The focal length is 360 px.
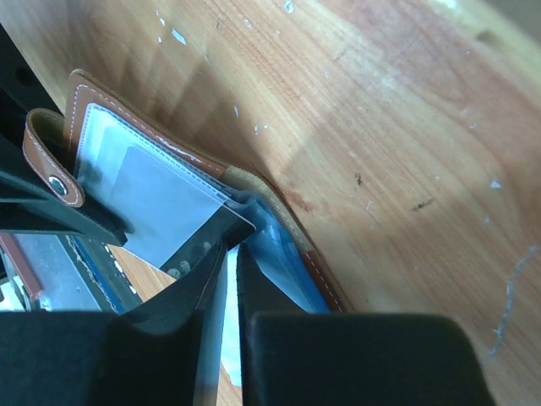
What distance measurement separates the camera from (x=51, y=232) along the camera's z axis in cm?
17.7

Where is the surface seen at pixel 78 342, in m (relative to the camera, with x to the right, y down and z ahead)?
(-0.018, 0.013, 0.033)

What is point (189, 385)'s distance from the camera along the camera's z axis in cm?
7.4

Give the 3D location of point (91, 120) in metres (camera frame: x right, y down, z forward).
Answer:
(-0.063, -0.029, 0.123)

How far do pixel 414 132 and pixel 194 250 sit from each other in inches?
4.00

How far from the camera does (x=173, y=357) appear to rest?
5.8 centimetres

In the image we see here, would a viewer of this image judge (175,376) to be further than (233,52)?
No

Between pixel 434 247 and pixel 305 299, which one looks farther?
pixel 305 299

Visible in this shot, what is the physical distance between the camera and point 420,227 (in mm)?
100

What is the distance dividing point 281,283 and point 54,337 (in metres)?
0.110

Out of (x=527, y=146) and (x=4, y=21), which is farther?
(x=4, y=21)

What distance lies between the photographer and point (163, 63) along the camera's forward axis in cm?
14.8

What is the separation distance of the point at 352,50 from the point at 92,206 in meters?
0.127

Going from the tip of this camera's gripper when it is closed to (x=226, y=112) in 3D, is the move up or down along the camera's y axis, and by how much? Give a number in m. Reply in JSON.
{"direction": "up", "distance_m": 0.052}

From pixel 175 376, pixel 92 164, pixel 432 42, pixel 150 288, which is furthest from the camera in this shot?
pixel 150 288

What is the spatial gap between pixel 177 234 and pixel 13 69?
104 mm

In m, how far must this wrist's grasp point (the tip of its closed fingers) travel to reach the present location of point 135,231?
0.049

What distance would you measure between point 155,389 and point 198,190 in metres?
0.081

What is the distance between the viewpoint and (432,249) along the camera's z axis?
10.0cm

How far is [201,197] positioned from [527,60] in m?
0.098

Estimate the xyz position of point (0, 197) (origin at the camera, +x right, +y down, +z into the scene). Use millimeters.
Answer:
(-125, -3, 159)

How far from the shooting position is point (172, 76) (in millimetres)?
148

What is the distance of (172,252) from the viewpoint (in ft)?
0.540

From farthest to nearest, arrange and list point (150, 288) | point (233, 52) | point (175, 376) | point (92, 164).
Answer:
point (150, 288) > point (92, 164) > point (233, 52) > point (175, 376)

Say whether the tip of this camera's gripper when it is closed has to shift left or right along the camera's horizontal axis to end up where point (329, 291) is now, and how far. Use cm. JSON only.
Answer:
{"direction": "right", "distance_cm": 3.7}

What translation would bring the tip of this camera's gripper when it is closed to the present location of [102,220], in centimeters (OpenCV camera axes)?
(-5.9, -1.1, 1.0)

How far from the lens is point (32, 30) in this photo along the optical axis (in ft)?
0.759
